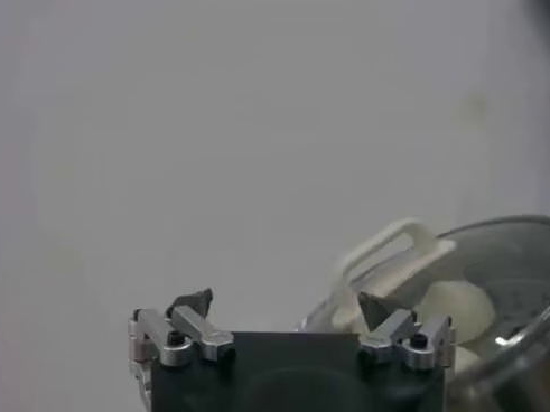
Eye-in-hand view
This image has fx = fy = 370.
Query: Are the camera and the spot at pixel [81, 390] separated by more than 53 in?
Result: No.
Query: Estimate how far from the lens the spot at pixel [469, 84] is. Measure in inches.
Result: 31.4 in.
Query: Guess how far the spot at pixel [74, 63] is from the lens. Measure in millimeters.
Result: 637 mm.
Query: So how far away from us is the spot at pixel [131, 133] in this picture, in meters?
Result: 0.646 m.
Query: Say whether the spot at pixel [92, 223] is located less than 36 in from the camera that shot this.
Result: Yes.
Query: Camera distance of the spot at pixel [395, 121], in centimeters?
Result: 75.2 cm.
